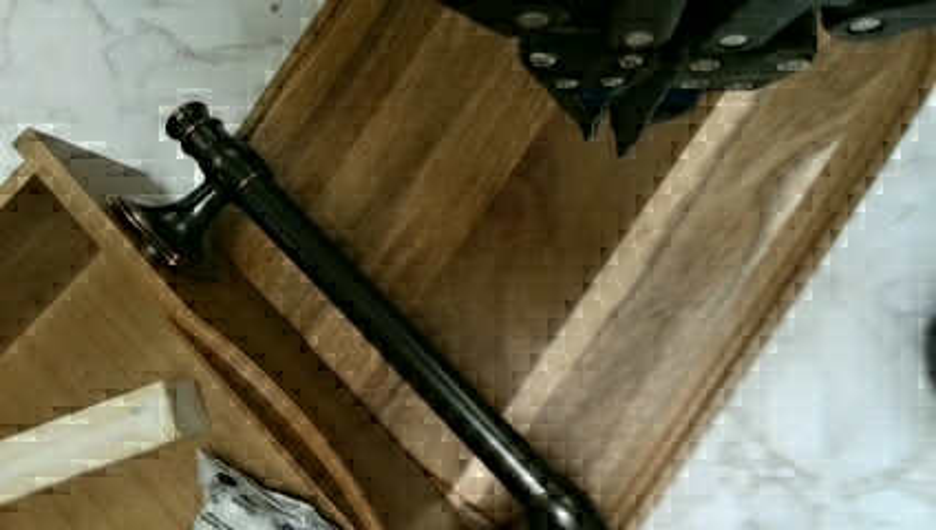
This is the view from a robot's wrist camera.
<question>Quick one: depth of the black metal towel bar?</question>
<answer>33.3 cm</answer>
